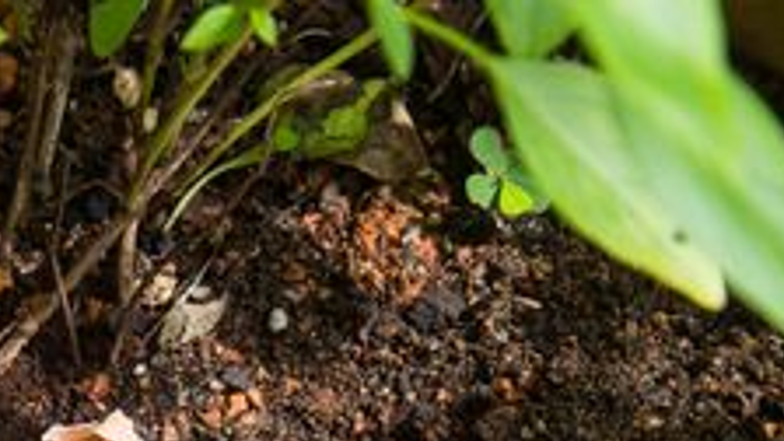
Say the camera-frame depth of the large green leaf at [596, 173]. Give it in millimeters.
288
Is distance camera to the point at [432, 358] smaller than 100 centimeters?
yes
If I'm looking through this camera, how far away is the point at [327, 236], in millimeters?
427
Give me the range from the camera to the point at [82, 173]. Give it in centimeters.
43.0
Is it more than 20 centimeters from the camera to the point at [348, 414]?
yes
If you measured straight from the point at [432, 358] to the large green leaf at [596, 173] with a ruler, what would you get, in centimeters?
13.2
